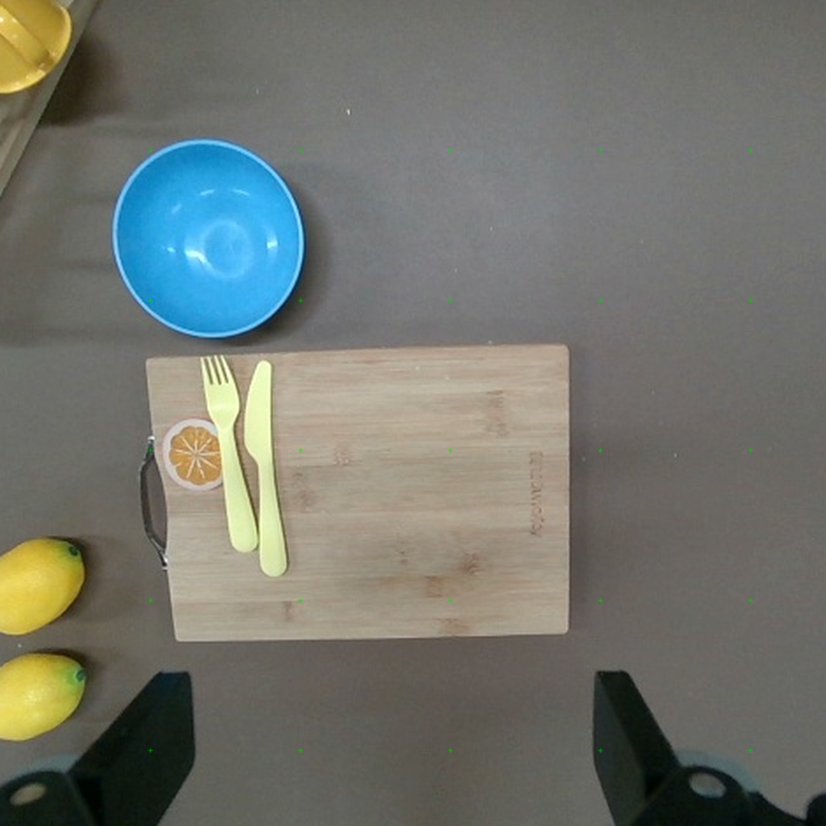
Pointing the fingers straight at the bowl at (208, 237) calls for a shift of 16.3 centimetres left and 17.5 centimetres up.
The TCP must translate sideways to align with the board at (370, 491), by 4.5 centimetres left.
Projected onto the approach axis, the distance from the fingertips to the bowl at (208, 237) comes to 36.2 centimetres.
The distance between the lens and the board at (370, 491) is 54.3 centimetres.
